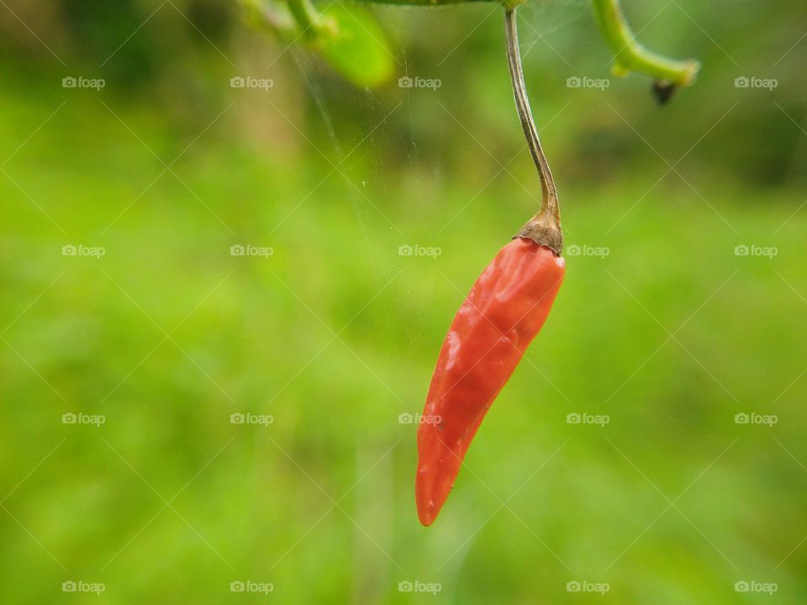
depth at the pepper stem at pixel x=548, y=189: 11cm
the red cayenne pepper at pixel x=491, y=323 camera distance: 11cm
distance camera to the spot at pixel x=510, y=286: 11cm
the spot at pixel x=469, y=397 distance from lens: 11cm
